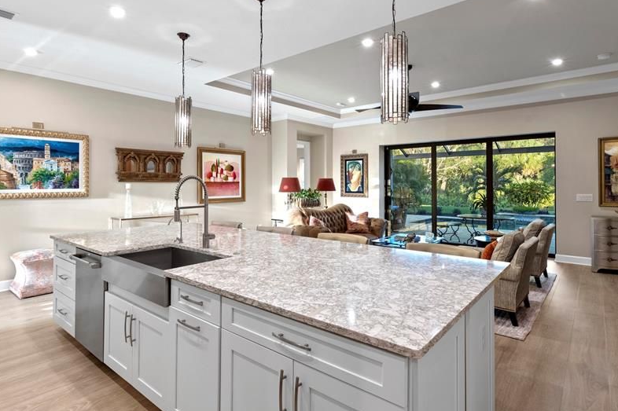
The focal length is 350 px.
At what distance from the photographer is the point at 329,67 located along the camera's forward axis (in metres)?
4.82

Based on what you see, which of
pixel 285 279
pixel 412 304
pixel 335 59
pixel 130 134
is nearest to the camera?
pixel 412 304

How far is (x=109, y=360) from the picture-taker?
2.38m

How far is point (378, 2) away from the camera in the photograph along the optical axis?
8.78ft

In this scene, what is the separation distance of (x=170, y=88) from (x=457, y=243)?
6067mm

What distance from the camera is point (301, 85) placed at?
580 centimetres

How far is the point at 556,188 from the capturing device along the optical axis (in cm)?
583

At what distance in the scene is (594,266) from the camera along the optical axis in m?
5.26

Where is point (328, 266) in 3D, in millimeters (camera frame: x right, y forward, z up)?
(107, 1986, -334)

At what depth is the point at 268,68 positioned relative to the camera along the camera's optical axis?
16.1 feet

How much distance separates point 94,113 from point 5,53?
121cm

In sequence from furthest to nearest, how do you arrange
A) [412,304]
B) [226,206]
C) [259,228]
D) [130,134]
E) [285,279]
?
[226,206] → [130,134] → [259,228] → [285,279] → [412,304]

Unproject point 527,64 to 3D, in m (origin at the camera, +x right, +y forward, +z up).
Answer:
(2.96, 4.70, 1.92)

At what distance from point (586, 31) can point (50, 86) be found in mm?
6366

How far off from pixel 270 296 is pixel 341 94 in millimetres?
5509

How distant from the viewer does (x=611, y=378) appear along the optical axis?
98.2 inches

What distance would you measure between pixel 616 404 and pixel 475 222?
16.2 ft

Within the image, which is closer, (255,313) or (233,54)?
(255,313)

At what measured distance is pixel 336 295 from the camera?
1.48m

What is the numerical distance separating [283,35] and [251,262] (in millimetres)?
2303

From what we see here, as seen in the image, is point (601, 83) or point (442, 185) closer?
point (601, 83)

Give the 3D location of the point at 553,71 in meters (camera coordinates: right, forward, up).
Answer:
(3.53, 5.01, 1.94)

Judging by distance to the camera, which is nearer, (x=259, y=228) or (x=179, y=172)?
(x=259, y=228)
